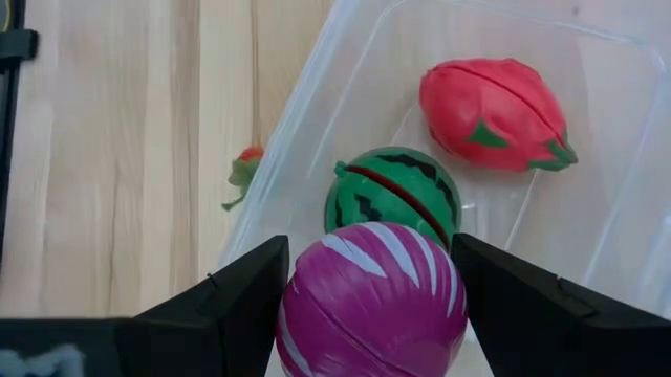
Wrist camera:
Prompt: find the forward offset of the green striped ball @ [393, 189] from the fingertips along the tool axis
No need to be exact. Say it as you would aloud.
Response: three centimetres

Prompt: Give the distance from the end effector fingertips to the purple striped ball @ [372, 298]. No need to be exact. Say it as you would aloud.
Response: three centimetres

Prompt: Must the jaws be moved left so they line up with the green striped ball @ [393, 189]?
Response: no

